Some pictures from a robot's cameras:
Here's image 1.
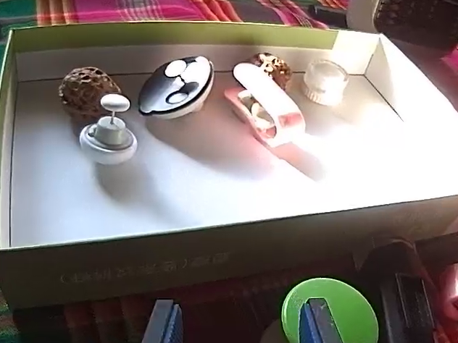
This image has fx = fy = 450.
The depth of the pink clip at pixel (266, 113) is 230 mm.
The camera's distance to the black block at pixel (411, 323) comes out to 151 mm.
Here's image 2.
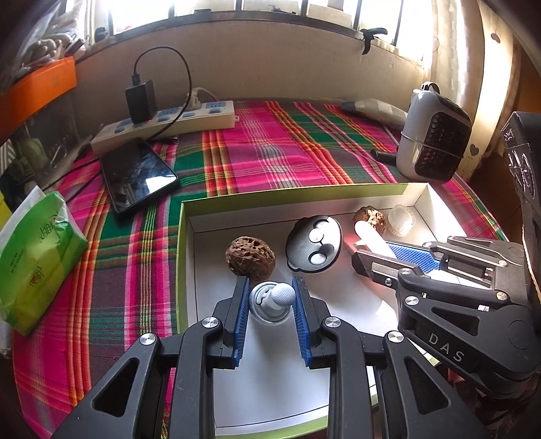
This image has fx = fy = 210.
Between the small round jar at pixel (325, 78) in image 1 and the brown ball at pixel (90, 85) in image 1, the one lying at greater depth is the small round jar.
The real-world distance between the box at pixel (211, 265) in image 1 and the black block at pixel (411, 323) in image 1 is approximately 76 mm.
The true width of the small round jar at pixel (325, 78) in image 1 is 27 mm.
